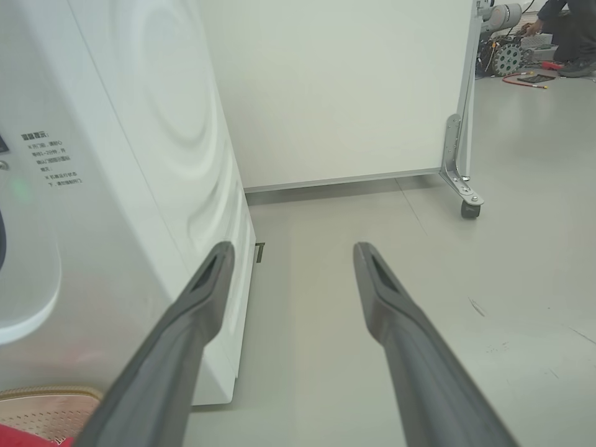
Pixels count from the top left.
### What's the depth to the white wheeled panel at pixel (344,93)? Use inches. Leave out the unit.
31.7

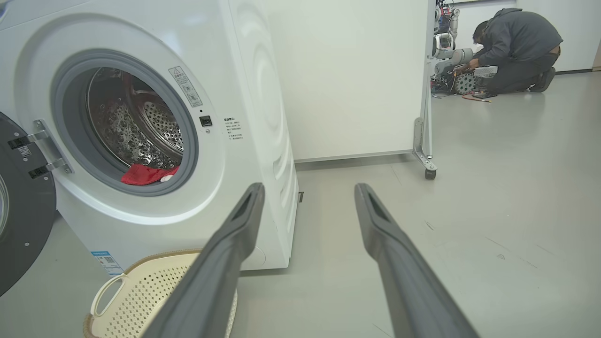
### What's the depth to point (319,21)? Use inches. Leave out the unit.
34.1

